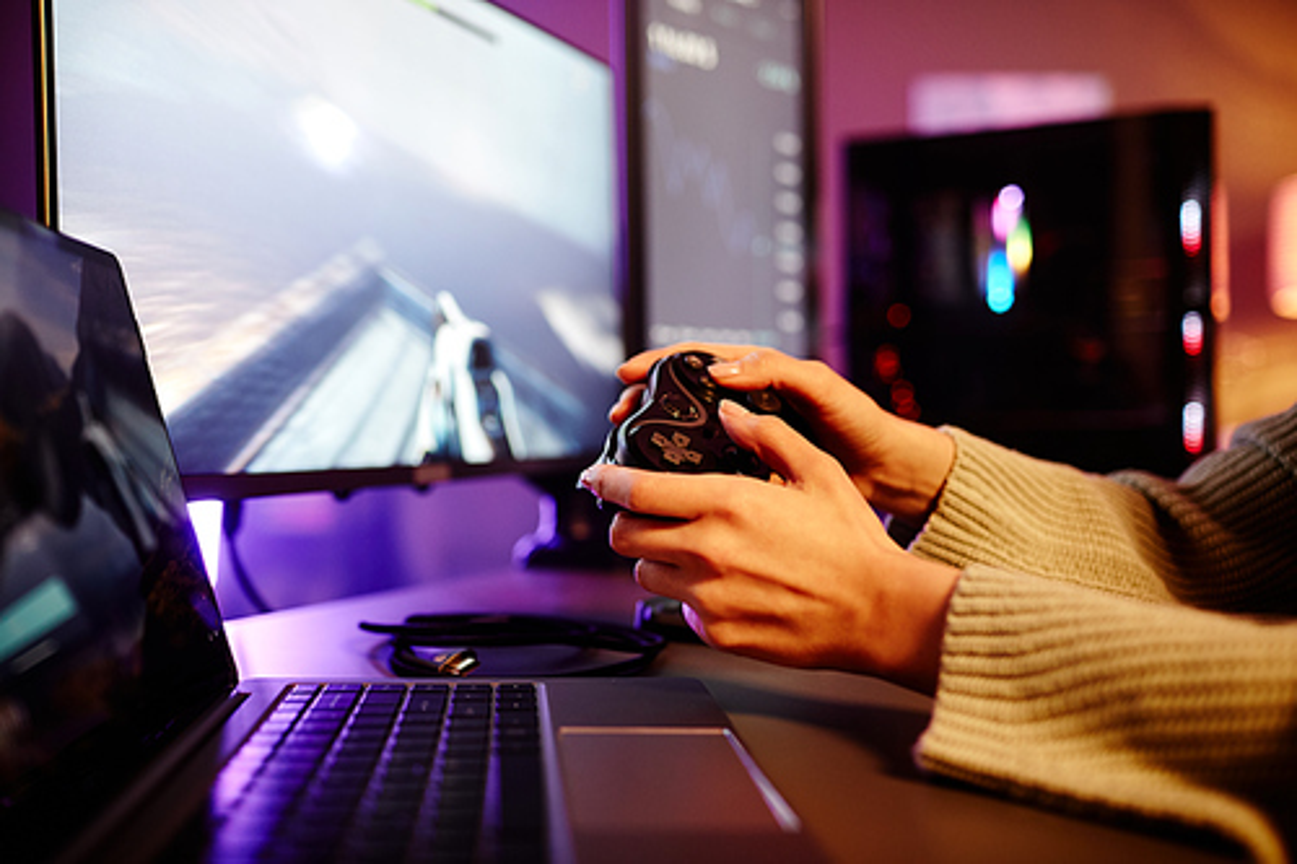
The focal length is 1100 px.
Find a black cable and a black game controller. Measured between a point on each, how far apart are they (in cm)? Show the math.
Black cable: at (514, 636), depth ≈ 73.8 cm
Black game controller: at (691, 421), depth ≈ 63.6 cm
Difference in the image plane ≈ 18.4 cm
Depth difference = 73.8 - 63.6 = 10.2 cm
Distance = sqrt(difference in the image plane^2 + depth difference^2) = sqrt(18.4^2 + 10.2^2) = 21.0 cm
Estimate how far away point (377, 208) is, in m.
0.801
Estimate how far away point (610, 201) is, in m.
1.094
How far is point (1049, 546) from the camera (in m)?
0.742
